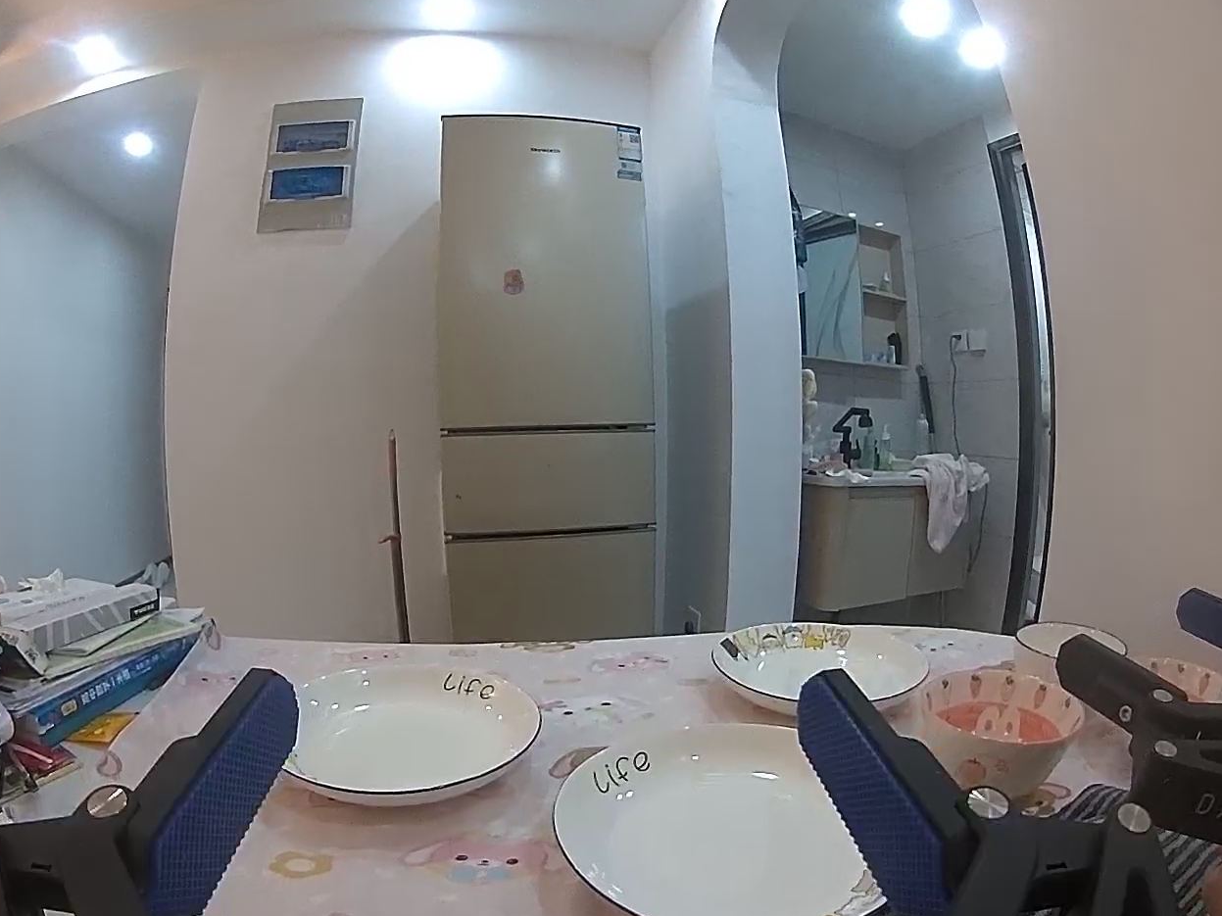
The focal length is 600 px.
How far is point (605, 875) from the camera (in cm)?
25.3
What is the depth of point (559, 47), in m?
1.777
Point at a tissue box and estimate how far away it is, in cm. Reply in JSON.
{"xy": [40, 622], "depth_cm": 38.2}
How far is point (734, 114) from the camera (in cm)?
148.2
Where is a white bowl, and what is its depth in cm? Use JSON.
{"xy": [383, 733], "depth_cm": 42.4}
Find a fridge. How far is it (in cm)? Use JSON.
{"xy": [541, 286], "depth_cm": 136.7}
